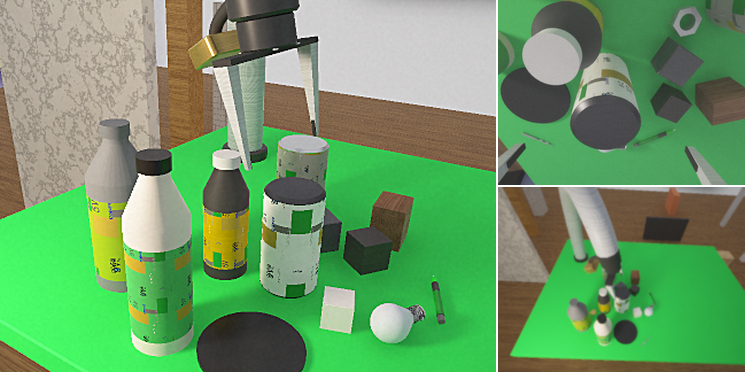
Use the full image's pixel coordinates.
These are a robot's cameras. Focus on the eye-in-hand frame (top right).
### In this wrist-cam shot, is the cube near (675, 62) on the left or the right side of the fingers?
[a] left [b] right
b

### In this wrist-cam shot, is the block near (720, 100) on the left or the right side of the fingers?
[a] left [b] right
b

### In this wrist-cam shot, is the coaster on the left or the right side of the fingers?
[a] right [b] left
b

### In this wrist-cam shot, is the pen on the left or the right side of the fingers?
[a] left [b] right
b

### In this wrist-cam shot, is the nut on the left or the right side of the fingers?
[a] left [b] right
b

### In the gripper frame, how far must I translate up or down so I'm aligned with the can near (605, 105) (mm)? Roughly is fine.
Up by 16 mm.

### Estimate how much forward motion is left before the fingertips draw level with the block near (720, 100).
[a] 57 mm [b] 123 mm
b

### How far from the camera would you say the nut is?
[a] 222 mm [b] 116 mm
a

